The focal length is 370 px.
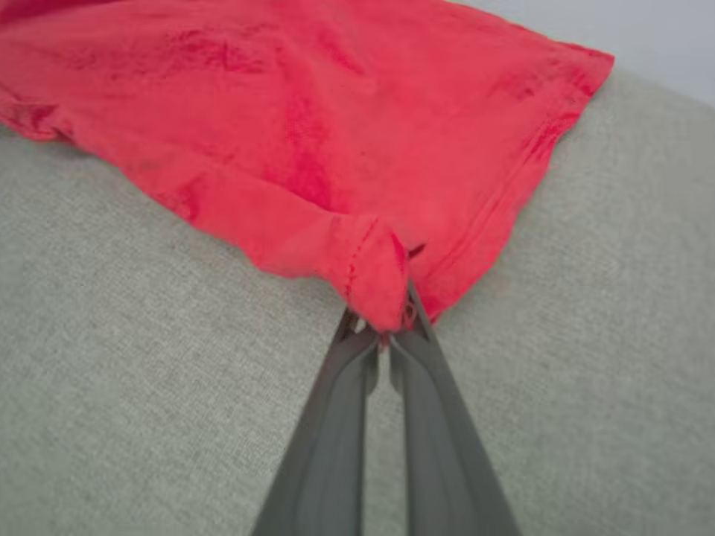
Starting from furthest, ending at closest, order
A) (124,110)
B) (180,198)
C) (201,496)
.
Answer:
(124,110), (180,198), (201,496)

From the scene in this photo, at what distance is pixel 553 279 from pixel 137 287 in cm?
20.1

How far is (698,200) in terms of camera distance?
20.6 centimetres

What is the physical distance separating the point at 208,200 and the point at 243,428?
0.100 m

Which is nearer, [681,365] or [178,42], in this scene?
[681,365]

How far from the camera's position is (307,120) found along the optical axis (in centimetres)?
20.8

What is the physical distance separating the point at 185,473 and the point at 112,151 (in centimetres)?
15.8

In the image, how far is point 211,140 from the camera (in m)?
0.203

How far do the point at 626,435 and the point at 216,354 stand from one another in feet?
0.601

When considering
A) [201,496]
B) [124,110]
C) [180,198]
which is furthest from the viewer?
[124,110]

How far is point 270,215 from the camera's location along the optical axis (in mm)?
149

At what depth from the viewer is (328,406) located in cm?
6.8

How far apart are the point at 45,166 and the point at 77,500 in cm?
16.8

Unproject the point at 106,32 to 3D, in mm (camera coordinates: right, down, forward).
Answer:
(-154, -145, 224)

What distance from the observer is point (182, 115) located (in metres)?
0.210

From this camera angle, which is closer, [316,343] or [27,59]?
[316,343]

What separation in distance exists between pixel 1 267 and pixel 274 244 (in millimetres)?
147

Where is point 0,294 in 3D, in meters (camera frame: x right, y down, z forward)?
(-0.170, 0.013, 0.176)

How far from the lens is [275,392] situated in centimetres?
15.7

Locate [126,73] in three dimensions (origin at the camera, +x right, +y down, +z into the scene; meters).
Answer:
(-0.137, -0.116, 0.220)

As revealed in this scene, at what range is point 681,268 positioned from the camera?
18.4 centimetres

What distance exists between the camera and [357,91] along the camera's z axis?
21.9 centimetres

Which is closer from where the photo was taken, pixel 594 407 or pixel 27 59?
pixel 594 407
